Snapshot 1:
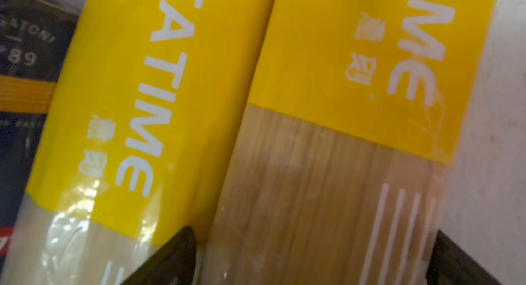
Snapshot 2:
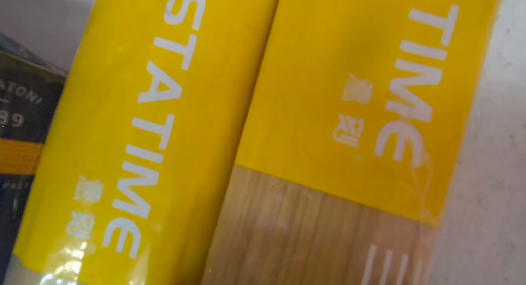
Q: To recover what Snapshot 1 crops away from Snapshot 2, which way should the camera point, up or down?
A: up
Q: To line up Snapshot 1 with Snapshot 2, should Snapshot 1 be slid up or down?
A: down
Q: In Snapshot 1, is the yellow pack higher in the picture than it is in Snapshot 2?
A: yes
